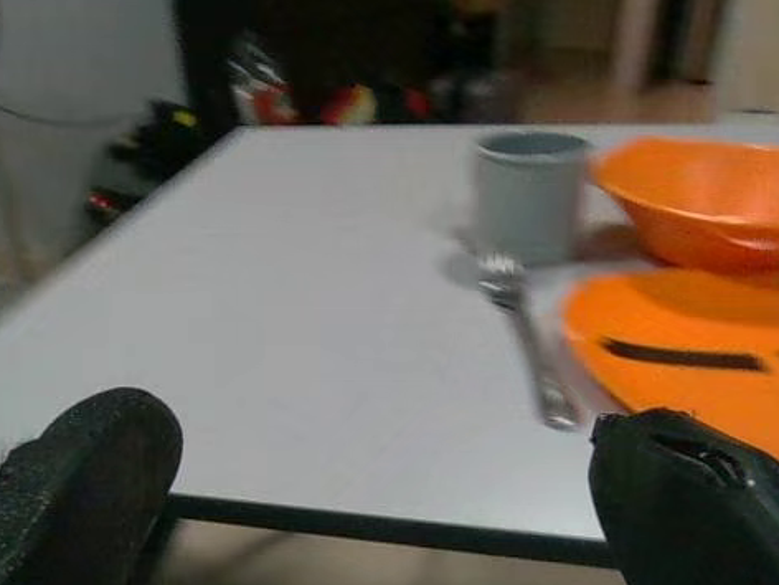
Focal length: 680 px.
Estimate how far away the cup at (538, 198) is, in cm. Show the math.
Real span ≈ 7.3 cm
Edges: (476, 195), (580, 201)
Span in the image = sqrt((580 - 476)^2 + (201 - 195)^2) = 104 px
Depth = focal length * real span / span in the image = 680 * 7.3 / 104 = 47.7 cm
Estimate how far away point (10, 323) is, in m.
0.487
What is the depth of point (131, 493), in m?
0.083
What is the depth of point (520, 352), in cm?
40.1
